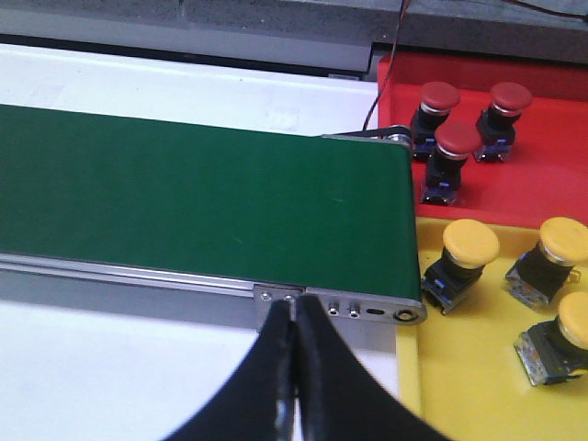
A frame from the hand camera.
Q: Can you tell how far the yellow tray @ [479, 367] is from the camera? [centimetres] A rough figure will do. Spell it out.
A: thirty-three centimetres
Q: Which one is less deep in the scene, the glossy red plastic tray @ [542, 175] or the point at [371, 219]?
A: the point at [371, 219]
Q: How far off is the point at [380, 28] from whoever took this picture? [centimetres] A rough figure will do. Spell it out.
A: fifty centimetres
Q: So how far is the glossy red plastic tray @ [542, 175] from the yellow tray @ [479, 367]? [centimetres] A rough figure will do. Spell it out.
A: twenty-three centimetres
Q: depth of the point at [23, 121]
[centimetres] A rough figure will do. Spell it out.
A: thirty-nine centimetres
